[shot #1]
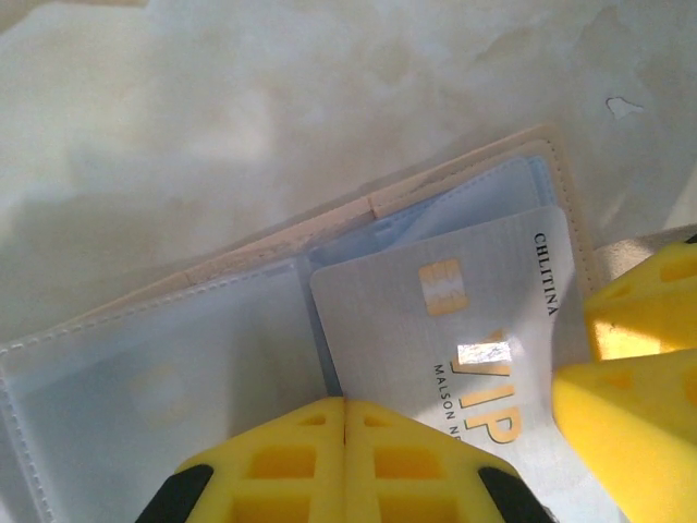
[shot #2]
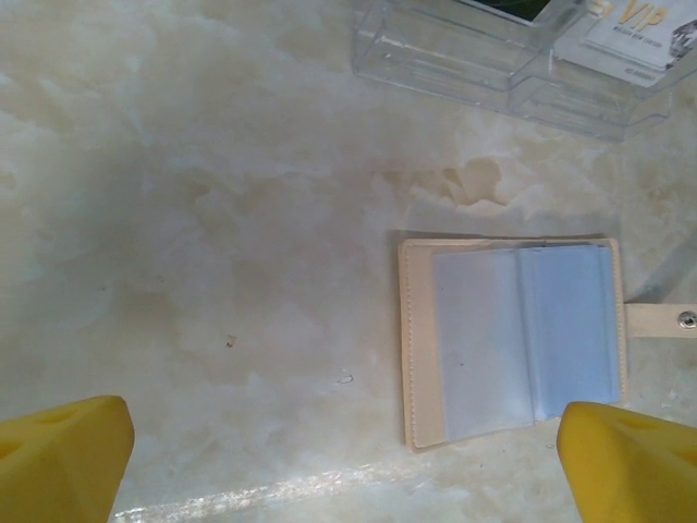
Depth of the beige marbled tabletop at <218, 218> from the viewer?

The estimated depth of the beige marbled tabletop at <218, 218> from the camera is 18.4 cm.

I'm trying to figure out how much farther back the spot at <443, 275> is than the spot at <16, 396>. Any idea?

Along the optical axis, the spot at <443, 275> lies beyond the spot at <16, 396> by 7.2 cm.

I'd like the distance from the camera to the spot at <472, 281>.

Seen from the camera, the spot at <472, 281> lies at a depth of 23.2 cm.

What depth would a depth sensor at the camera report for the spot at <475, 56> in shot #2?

The z-distance from the camera to the spot at <475, 56> in shot #2 is 24.4 cm.

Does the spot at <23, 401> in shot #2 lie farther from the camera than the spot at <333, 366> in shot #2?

no

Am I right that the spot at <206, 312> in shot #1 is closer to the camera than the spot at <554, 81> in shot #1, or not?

yes

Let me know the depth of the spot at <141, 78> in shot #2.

Relative to the camera, the spot at <141, 78> in shot #2 sits at a depth of 17.6 cm.

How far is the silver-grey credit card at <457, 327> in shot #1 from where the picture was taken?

The distance from the camera to the silver-grey credit card at <457, 327> in shot #1 is 9.1 cm.

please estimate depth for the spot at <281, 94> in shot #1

The spot at <281, 94> in shot #1 sits 9.4 cm from the camera.

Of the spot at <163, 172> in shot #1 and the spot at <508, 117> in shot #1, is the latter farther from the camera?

yes

